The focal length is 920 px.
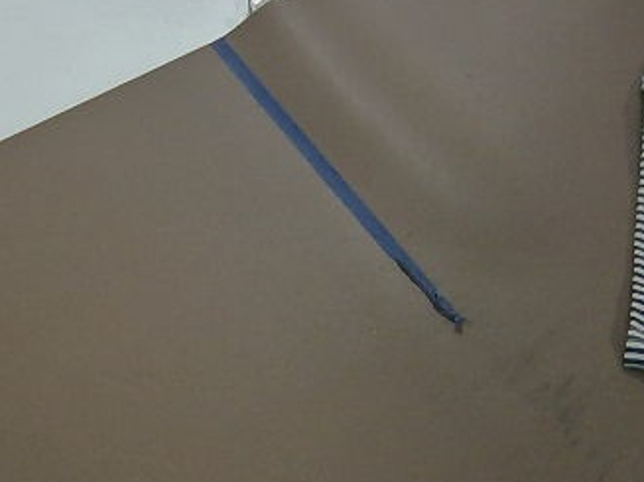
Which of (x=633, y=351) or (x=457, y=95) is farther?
(x=457, y=95)

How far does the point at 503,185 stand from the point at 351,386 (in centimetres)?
16.2

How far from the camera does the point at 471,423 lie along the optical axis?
1.577 feet

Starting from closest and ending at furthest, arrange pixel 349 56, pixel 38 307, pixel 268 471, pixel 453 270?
1. pixel 268 471
2. pixel 38 307
3. pixel 453 270
4. pixel 349 56

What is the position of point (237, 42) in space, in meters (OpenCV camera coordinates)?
(-0.057, -0.132, 0.613)

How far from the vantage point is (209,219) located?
0.537m

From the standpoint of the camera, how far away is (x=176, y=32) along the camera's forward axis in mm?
758

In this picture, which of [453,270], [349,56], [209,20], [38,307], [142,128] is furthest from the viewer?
[209,20]

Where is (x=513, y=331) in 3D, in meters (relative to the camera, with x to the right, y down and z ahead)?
(0.103, 0.050, 0.511)

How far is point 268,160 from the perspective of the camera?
0.563 m

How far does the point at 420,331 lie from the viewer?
1.664 feet

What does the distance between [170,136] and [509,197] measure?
20.8cm

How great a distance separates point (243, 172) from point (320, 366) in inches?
5.36

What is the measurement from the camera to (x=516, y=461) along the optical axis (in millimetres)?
472

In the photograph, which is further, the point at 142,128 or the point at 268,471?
the point at 142,128

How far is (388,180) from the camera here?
56.0 cm

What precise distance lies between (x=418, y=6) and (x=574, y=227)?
0.194 meters

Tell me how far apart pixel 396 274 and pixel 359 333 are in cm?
4.4

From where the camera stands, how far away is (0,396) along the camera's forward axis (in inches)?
18.42

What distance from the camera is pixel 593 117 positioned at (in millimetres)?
597

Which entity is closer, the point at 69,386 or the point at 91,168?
the point at 69,386

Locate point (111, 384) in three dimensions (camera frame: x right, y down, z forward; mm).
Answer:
(-112, 76, 476)

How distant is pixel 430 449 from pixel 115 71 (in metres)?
0.418
